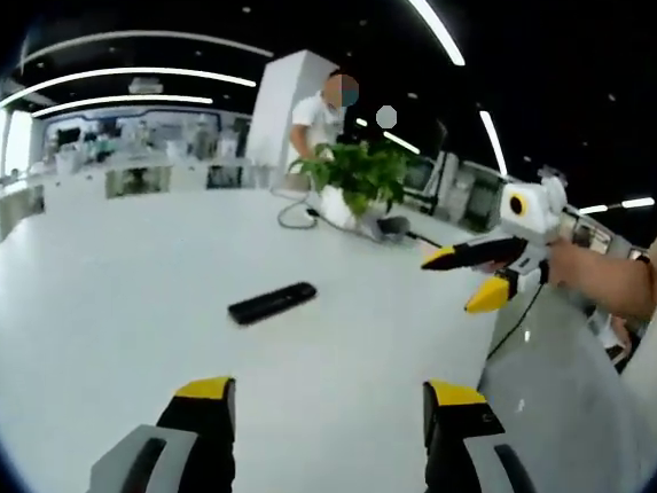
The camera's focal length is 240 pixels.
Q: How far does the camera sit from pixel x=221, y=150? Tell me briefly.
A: The range from the camera to pixel x=221, y=150 is 129.5in.
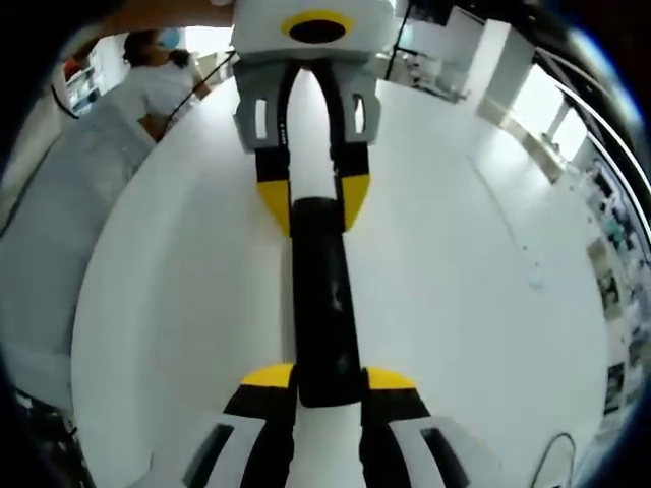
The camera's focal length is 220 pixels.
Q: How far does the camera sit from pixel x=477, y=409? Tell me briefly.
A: The range from the camera to pixel x=477, y=409 is 4.9in.
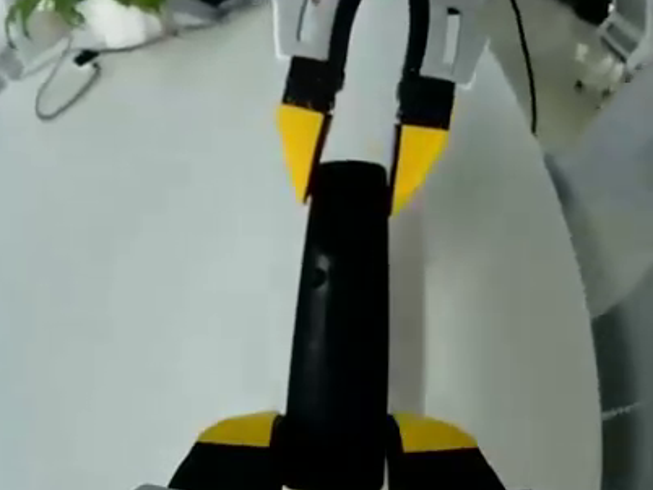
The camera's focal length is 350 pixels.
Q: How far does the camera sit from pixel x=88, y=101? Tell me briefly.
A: The range from the camera to pixel x=88, y=101 is 14.5in.
